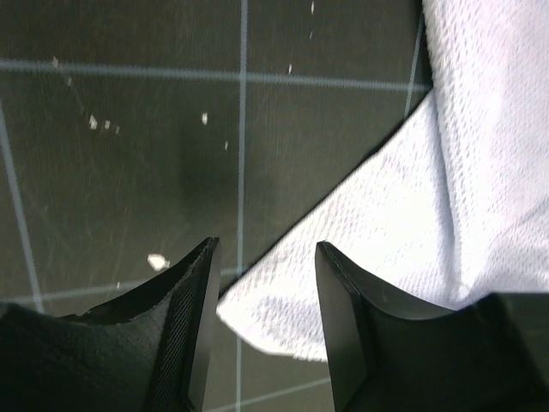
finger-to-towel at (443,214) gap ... 15.9 cm.
